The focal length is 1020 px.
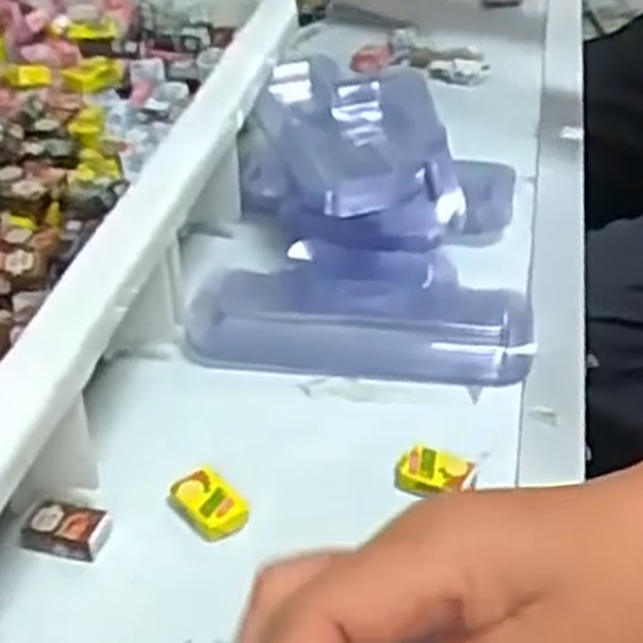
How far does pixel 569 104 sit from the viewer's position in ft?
1.980

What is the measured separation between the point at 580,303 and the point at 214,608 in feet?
0.758

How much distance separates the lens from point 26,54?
20.91 inches

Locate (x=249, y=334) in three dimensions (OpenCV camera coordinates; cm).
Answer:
(-2.8, 0.5, 41.2)

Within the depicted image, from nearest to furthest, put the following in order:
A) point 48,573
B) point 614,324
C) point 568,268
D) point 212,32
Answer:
point 48,573 < point 568,268 < point 212,32 < point 614,324

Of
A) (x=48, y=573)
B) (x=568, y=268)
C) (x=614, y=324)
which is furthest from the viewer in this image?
(x=614, y=324)

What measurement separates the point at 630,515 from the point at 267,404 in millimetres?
179

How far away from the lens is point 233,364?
16.20 inches

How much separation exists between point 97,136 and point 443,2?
1.215ft

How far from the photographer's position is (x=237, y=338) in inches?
16.18

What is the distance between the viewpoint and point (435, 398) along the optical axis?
400 millimetres

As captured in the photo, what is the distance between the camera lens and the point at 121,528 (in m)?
0.347

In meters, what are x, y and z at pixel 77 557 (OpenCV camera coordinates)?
(-0.079, 0.077, 0.336)

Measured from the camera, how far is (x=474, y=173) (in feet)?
1.652

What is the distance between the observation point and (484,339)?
408 mm

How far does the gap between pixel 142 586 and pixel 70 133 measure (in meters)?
0.221

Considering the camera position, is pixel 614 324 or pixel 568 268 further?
pixel 614 324

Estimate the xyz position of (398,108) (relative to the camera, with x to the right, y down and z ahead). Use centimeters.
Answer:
(3.8, -10.2, 49.4)

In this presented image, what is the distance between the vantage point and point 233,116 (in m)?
0.455

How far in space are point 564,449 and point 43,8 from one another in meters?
0.356

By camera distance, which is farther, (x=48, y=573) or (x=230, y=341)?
(x=230, y=341)

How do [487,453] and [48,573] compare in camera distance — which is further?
[487,453]

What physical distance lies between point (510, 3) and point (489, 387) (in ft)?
1.409
